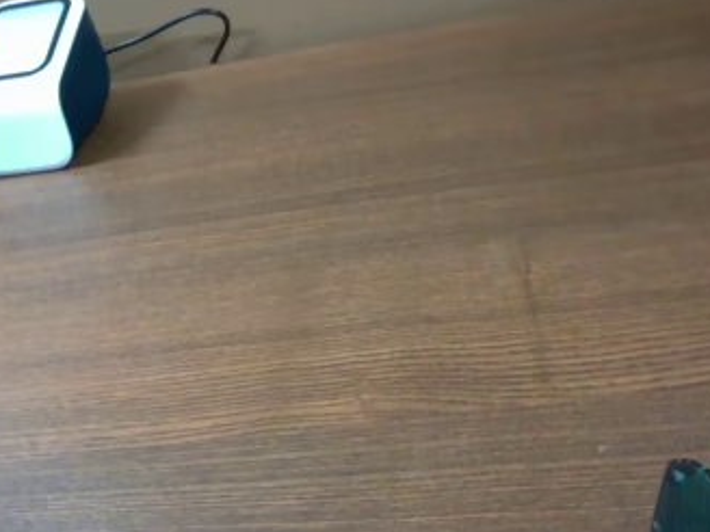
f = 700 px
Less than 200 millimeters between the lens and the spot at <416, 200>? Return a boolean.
False
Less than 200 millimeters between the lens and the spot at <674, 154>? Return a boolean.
False
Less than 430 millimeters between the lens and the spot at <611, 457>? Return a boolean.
True
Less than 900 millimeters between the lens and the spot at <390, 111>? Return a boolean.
True
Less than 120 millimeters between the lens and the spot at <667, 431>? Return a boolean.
False
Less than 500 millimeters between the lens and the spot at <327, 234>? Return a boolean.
True
